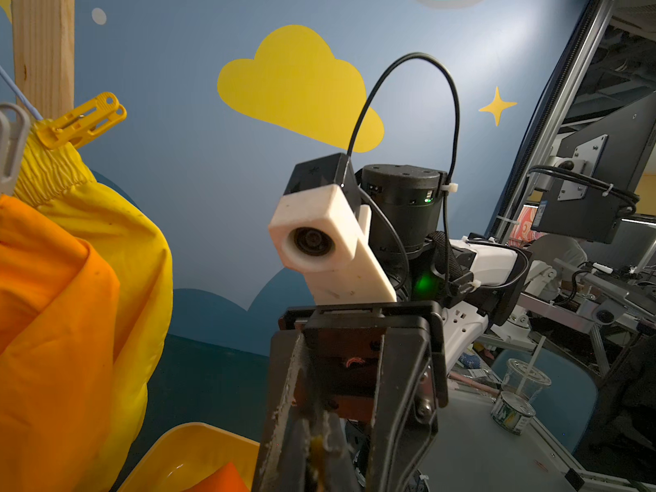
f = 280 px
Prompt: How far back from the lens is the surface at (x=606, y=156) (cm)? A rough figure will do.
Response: 57 cm or so.

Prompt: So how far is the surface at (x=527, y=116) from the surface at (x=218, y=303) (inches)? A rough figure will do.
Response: About 32 in.

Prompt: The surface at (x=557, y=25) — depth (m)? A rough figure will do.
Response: It's about 0.60 m away.

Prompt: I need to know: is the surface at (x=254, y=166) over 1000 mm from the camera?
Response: no

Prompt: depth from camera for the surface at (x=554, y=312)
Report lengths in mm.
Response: 604 mm from the camera.

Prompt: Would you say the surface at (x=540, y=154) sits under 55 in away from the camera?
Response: yes

